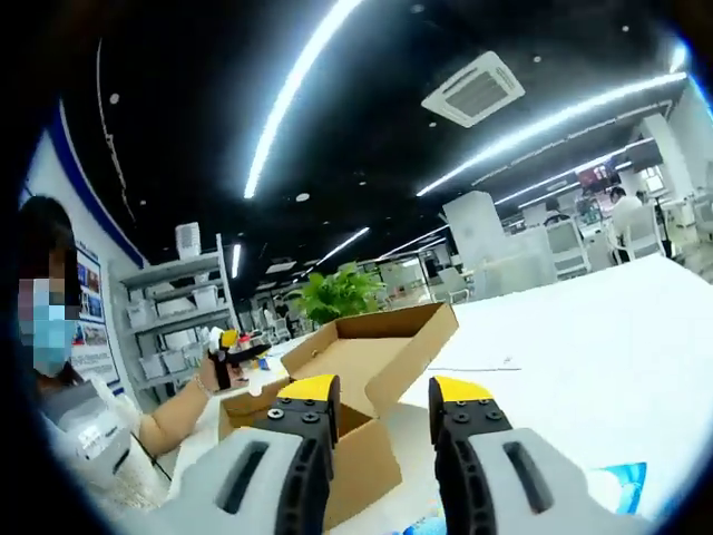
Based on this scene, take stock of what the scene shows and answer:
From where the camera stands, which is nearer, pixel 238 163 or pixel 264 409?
pixel 264 409

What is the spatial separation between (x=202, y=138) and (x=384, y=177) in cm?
264.0

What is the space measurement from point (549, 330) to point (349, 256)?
5220mm

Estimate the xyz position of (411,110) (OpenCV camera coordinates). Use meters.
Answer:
(0.387, -1.725, 2.061)

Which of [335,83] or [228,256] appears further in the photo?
[228,256]

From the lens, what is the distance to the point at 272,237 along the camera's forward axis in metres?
4.252

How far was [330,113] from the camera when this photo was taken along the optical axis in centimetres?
186.7

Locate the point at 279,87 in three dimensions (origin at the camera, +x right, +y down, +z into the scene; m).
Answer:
(-0.790, -1.516, 1.356)

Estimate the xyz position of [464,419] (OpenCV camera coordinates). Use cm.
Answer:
(3.0, 5.0, 6.4)

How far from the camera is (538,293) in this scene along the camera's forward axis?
695 millimetres

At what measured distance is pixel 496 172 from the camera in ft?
13.308

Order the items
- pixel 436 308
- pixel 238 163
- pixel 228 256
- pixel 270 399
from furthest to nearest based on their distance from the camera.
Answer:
1. pixel 228 256
2. pixel 238 163
3. pixel 270 399
4. pixel 436 308

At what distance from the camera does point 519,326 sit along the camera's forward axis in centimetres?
50.0

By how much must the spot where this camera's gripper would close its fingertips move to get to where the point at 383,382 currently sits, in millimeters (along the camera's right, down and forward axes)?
(-4, 43, 65)

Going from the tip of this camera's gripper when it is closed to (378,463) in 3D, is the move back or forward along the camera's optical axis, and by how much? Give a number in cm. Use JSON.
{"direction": "forward", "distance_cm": 3.2}

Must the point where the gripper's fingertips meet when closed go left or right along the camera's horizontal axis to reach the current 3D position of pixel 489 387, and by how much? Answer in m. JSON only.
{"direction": "right", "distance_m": 0.169}

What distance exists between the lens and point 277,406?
7.4cm

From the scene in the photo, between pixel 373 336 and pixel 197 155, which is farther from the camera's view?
pixel 197 155

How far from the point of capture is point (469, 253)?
5241mm

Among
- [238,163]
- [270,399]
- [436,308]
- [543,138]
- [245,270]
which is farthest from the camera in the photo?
[245,270]

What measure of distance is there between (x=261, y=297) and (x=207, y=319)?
130.08 inches

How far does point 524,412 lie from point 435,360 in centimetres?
30.8

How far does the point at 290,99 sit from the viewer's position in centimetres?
142.9

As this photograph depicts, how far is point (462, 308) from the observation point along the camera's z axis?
99.3 centimetres

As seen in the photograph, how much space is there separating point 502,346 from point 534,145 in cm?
450.6

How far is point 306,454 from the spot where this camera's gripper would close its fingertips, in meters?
0.081

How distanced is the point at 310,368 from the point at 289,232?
430.9cm
